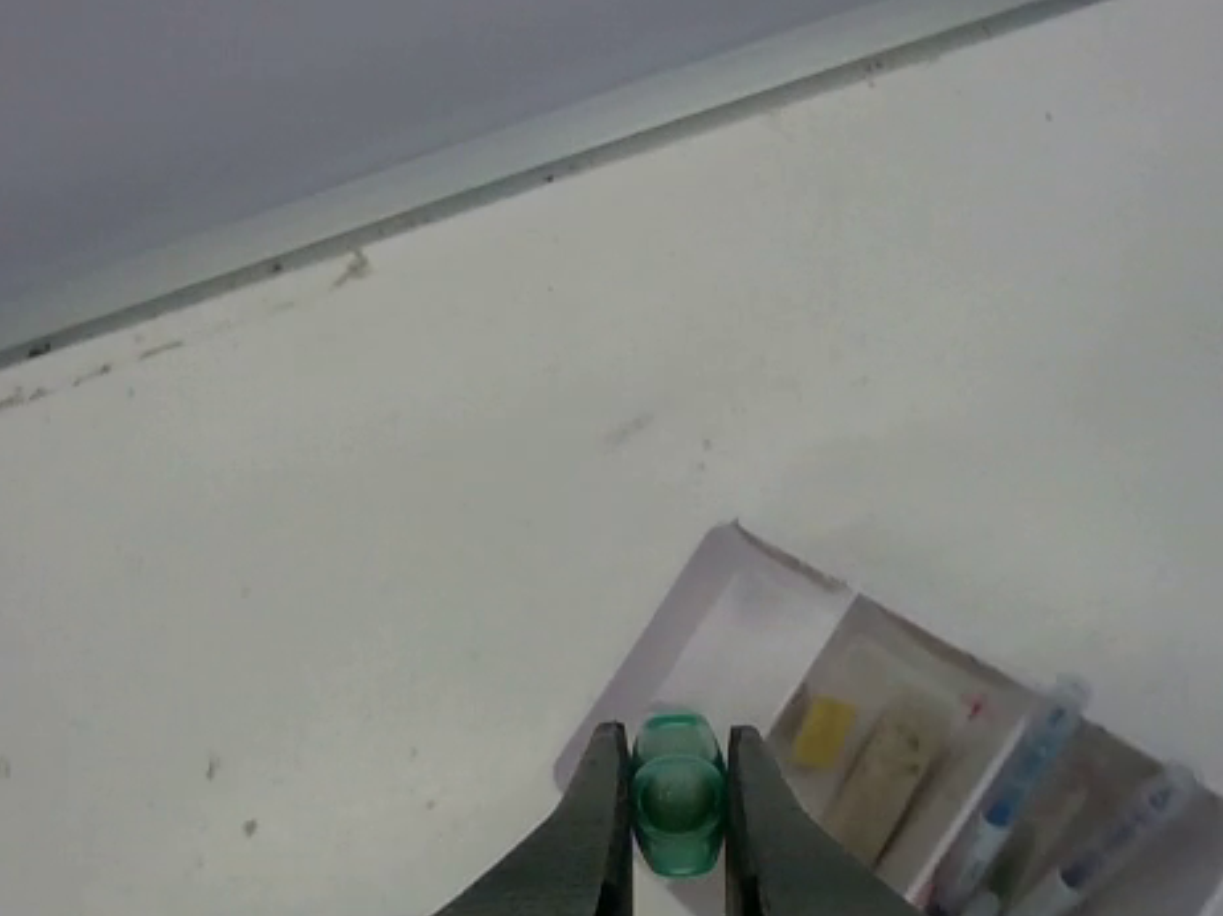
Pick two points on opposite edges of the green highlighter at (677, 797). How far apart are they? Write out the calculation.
Real size ≈ 2.2 cm
Edges: (677, 713), (677, 877)
Size in pixels = 877 − 713 = 164 px
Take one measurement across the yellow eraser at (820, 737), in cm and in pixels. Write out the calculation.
Real size ≈ 2.4 cm
Edges: (808, 769), (835, 700)
Size in pixels = √((835 − 808)² + (769 − 700)²) = 74 px
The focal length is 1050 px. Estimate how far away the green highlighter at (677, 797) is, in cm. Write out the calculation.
Depth = focal length × real size ÷ size in pixels = 1050 × 2.2 ÷ 164 = 14.1 cm
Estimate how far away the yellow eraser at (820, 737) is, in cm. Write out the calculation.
Depth = focal length × real size ÷ size in pixels = 1050 × 2.4 ÷ 74 = 34.1 cm
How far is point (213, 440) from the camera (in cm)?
40.6
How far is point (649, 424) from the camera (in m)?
0.381
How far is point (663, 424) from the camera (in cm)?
38.0
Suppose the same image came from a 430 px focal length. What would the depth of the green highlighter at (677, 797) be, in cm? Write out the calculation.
Depth = focal length × real size ÷ size in pixels = 430 × 2.2 ÷ 164 = 5.8 cm
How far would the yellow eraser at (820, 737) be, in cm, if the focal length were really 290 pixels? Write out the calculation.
Depth = focal length × real size ÷ size in pixels = 290 × 2.4 ÷ 74 = 9.4 cm
